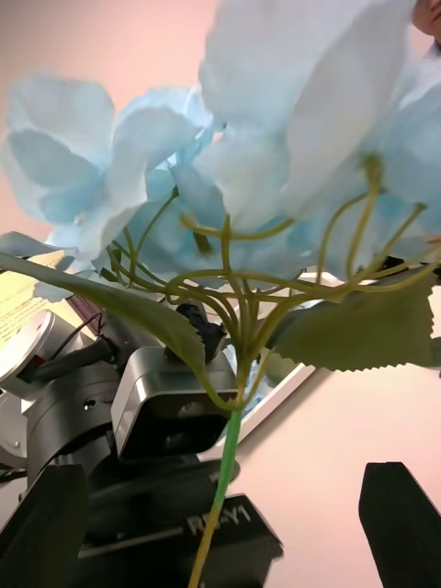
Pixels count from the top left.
What's the z-distance of point 319,569 from the camera? Answer: Approximately 35.3 centimetres
What distance is there between point 319,569 and point 231,571? Answer: Approximately 27.6 centimetres
Which is closer to where the photo was taken from, point 231,571 or point 308,501? Answer: Point 231,571
Looking at this photo, what's the depth of point 318,423? Answer: Approximately 52.7 centimetres
Report the depth value at point 141,481. Answer: Approximately 15.1 centimetres
Looking at this photo, is point 206,560 farther from the camera than point 250,415? Yes or no? Answer: No
